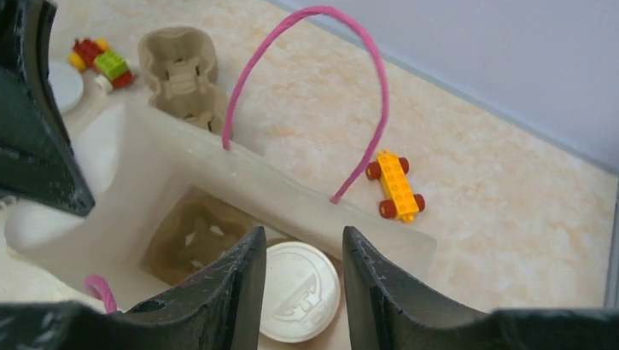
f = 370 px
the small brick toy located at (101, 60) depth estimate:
54.9 centimeters
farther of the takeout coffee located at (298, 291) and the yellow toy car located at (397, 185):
the yellow toy car
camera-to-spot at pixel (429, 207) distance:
55.8 centimeters
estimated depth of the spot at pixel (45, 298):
43.3 centimeters
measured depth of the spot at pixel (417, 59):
68.9 centimeters
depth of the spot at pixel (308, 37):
69.7 centimeters
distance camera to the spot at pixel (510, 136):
64.7 centimeters
